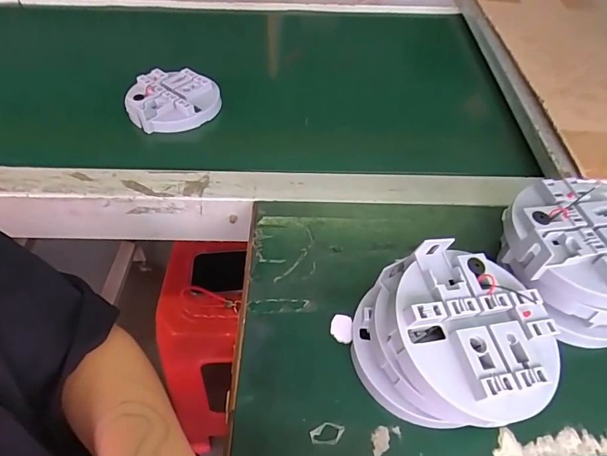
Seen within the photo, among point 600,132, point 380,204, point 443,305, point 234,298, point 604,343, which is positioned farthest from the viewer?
point 234,298

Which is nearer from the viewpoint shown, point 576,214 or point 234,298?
point 576,214

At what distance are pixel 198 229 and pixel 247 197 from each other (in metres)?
0.06

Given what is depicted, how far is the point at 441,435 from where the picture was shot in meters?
0.25

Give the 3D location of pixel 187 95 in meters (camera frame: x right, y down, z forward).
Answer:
(-0.131, -0.150, 0.461)

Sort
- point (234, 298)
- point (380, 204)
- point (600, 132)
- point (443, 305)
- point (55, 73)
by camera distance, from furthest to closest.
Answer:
point (55, 73) > point (234, 298) > point (600, 132) > point (380, 204) > point (443, 305)

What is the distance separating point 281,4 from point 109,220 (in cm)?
50.3

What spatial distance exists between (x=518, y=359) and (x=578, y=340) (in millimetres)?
92

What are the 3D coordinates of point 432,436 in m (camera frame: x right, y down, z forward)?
(0.079, 0.128, 0.250)

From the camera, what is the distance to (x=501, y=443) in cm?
24.8

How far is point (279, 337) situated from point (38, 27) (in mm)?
950

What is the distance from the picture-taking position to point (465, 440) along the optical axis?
0.25 metres

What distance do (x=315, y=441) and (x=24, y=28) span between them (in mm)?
1045

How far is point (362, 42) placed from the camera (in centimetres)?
75.5

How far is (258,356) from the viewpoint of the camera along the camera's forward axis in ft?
0.91

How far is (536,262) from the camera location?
0.897 feet

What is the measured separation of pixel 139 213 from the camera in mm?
383

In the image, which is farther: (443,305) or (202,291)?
(202,291)

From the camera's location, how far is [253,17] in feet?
2.17

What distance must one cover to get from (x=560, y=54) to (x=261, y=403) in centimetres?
57.2

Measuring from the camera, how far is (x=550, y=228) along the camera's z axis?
284mm

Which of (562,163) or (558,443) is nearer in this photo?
(558,443)

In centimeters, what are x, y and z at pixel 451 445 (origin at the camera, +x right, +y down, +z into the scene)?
(9.0, 13.2, 24.7)
